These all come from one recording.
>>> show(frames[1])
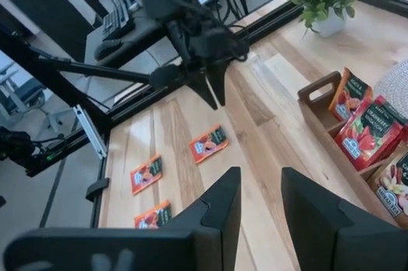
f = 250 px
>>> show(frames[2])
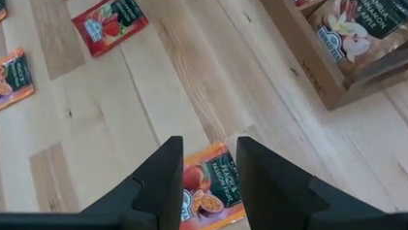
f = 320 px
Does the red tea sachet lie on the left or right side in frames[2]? left
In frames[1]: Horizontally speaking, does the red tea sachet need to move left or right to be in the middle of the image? left
